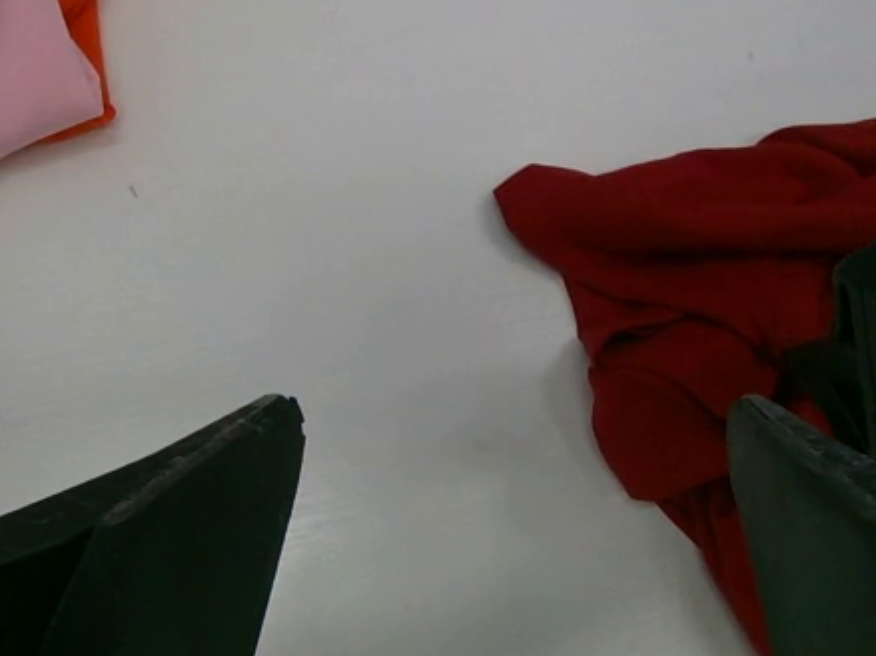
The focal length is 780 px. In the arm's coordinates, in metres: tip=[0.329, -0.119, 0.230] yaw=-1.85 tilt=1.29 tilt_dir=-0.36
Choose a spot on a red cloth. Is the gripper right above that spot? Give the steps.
Red cloth: pixel (693, 260)
Spot straight below the gripper: (405, 539)
Offset right in the picture ~ 0.129 m
Offset up in the picture ~ 0.133 m
Picture right, in the arm's axes = (cos(yaw), sin(yaw)) = (cos(-1.85), sin(-1.85)) = (-0.276, -0.961)
Picture up, in the arm's axes = (-sin(yaw), cos(yaw)) = (0.961, -0.276)
Move = offset right * picture right + offset up * picture up = 0.129 * (-0.276, -0.961) + 0.133 * (0.961, -0.276) = (0.092, -0.161) m
New position = tip + move = (0.329, -0.119) + (0.092, -0.161) = (0.421, -0.280) m
Length of the move = sqrt(0.092**2 + (-0.161)**2) = 0.185 m
Lined up (within 0.02 m)? 0.185 >= 0.02, so no
